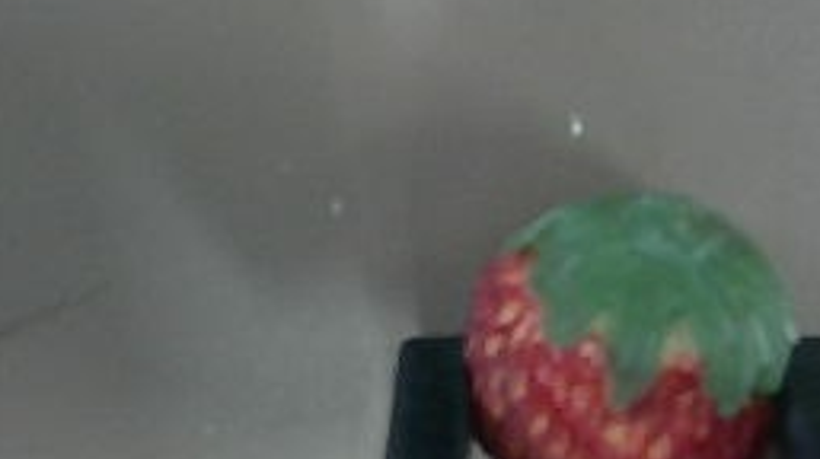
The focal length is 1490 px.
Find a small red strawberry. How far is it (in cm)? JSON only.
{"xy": [626, 323], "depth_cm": 13.9}
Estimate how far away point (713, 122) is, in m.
0.153
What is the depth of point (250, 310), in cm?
15.3
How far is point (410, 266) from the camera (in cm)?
15.4
